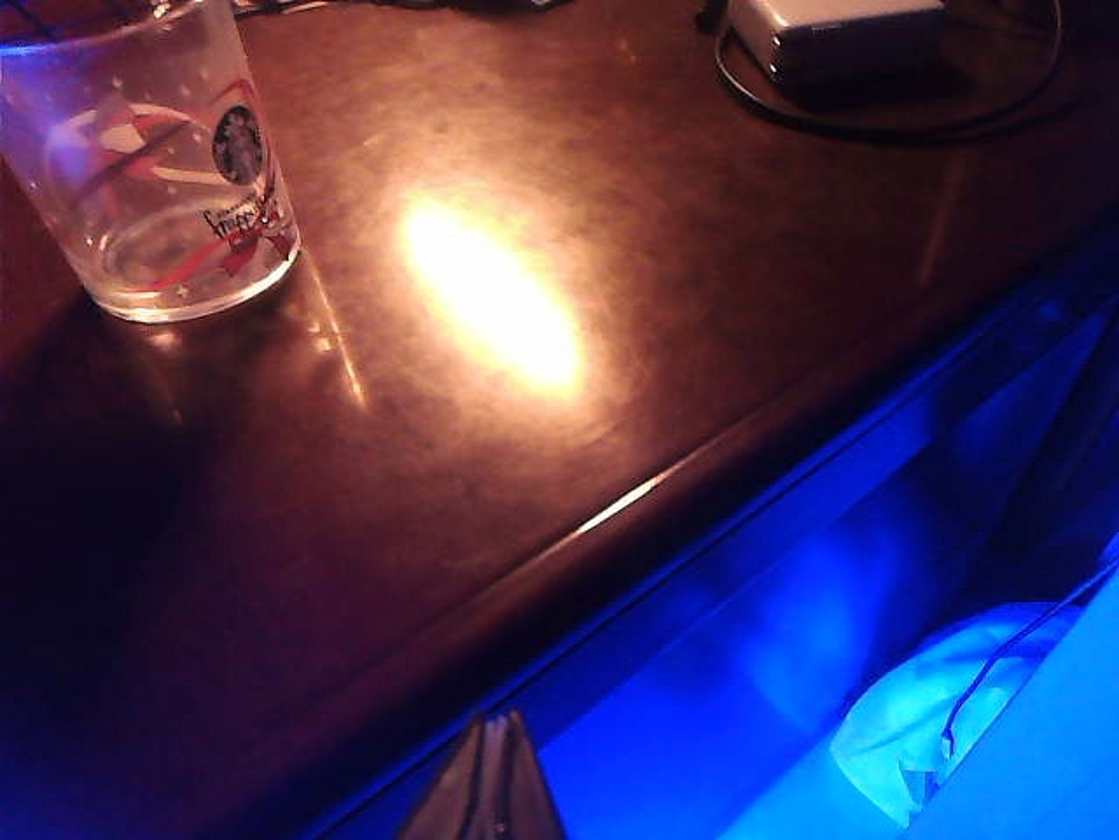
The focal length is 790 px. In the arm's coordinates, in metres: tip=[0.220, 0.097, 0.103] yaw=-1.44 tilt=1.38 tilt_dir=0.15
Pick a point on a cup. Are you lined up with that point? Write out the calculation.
Cup: pixel (133, 139)
Spot straight below the gripper: below the picture
Offset right in the picture ≈ -0.121 m
Offset up in the picture ≈ 0.175 m
Picture right, in the arm's axes = (cos(yaw), sin(yaw)) = (cos(-1.44), sin(-1.44)) = (0.130, -0.991)
Picture up, in the arm's axes = (-sin(yaw), cos(yaw)) = (0.991, 0.130)
Move = offset right · picture right + offset up · picture up = -0.121 · (0.130, -0.991) + 0.175 · (0.991, 0.130) = (0.158, 0.143) m
Goal = tip + move = (0.220, 0.097) + (0.158, 0.143) = (0.378, 0.240) m
Distance to move = √(0.158² + 0.143²) = 0.213 m
Lined up (within 0.02 m)? 0.213 ≥ 0.02, so no
